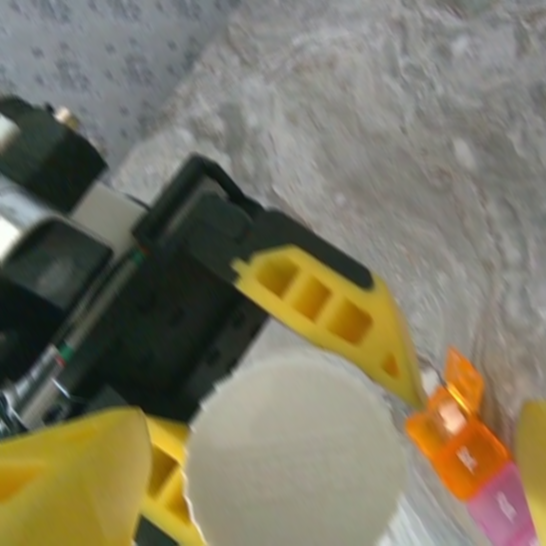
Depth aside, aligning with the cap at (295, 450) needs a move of 7 millimeters left and 1 millimeter down.
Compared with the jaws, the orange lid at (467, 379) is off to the right.
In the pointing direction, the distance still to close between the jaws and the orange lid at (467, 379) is 154 millimeters.
